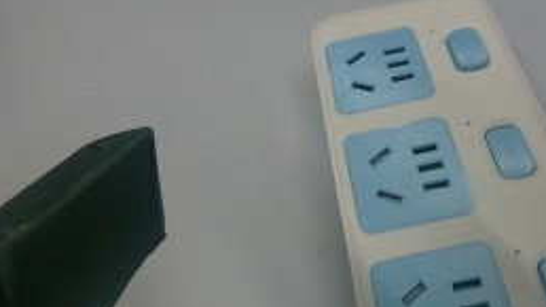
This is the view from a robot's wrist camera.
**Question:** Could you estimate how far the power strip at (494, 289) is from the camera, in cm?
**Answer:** 11.8cm

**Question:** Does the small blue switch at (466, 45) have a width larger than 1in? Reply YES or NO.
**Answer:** NO

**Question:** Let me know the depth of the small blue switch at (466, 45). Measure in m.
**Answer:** 0.162m

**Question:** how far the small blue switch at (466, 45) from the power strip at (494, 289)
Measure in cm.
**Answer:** 8.3cm

